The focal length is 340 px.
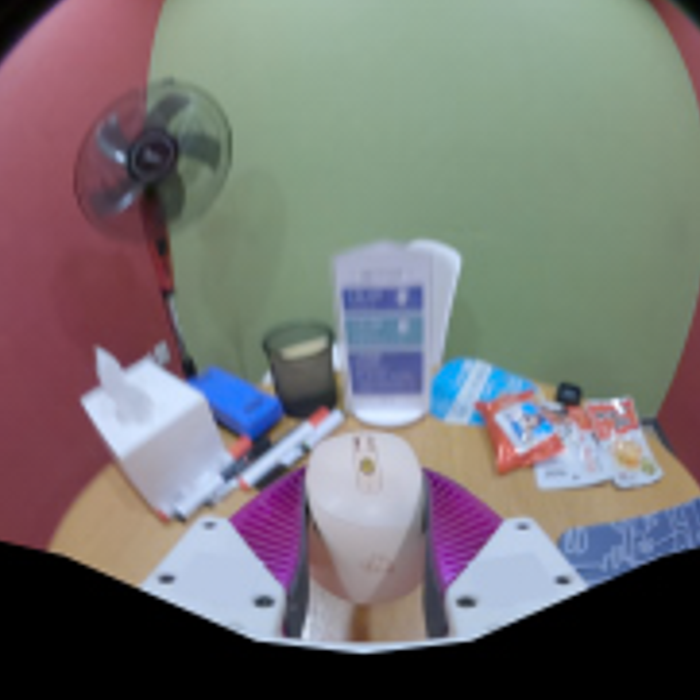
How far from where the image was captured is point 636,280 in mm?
914

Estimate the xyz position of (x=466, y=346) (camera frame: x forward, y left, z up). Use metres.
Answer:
(1.213, -0.431, 0.014)

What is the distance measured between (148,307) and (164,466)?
1.252 m

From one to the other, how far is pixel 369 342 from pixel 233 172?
103.7 centimetres

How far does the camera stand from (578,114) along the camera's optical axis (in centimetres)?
69.9

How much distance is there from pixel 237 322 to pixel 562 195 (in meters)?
1.330

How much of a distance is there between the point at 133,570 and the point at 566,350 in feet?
4.622

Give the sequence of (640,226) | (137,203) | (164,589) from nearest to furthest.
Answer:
(164,589), (137,203), (640,226)

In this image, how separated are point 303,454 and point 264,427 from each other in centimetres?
5.8

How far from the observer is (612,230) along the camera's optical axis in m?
0.861

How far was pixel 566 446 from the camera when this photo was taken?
1.075ft

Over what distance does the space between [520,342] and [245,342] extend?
3.640 feet

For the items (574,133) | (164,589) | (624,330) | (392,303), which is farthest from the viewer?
(624,330)

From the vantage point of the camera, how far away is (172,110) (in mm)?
597

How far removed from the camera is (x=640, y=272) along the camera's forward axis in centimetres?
89.4

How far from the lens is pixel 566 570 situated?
2.37 inches

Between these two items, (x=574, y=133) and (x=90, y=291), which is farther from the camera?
(x=90, y=291)

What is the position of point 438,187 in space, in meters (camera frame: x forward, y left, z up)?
(0.962, -0.278, 0.516)

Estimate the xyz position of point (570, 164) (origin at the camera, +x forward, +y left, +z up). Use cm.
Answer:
(80.3, -71.6, 61.1)

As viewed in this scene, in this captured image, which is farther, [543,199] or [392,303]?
[543,199]

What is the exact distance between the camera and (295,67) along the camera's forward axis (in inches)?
32.60

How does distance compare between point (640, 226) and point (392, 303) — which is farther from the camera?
point (640, 226)

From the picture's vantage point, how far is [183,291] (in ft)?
4.428
